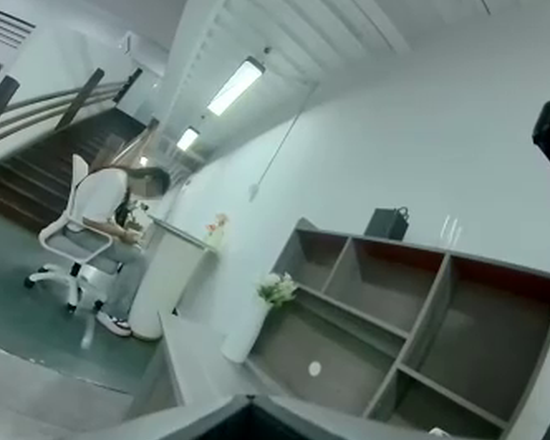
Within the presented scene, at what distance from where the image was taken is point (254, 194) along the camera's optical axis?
2055 millimetres

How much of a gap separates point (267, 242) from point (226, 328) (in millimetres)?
574

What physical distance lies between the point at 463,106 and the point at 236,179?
82.92 inches

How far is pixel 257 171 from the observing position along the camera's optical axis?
2.286 metres

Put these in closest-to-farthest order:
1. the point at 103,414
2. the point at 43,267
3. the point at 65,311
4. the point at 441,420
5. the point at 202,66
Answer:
the point at 441,420 → the point at 103,414 → the point at 65,311 → the point at 43,267 → the point at 202,66

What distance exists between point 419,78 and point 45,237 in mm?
2188

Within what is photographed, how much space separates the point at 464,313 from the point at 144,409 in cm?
108.2

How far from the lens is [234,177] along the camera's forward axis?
2.743 m

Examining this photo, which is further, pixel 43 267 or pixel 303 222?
pixel 43 267

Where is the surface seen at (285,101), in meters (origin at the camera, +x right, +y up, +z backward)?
(0.132, 1.341, -2.799)

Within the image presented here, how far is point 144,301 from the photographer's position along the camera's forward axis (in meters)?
1.403

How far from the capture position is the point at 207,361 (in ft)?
2.080

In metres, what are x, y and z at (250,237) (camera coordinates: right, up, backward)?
(-0.164, -0.117, -1.709)

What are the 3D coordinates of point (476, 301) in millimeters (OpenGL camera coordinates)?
(502, -177, -510)

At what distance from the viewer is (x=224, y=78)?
2893 millimetres

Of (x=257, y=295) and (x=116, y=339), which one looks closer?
(x=257, y=295)

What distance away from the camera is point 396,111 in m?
1.212

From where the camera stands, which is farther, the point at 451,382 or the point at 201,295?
the point at 201,295

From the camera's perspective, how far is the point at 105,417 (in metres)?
0.724

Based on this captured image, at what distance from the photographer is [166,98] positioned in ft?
11.661

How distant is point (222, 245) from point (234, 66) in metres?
2.025

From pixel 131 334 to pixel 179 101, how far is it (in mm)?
3637

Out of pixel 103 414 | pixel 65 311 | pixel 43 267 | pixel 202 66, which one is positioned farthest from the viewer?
pixel 202 66
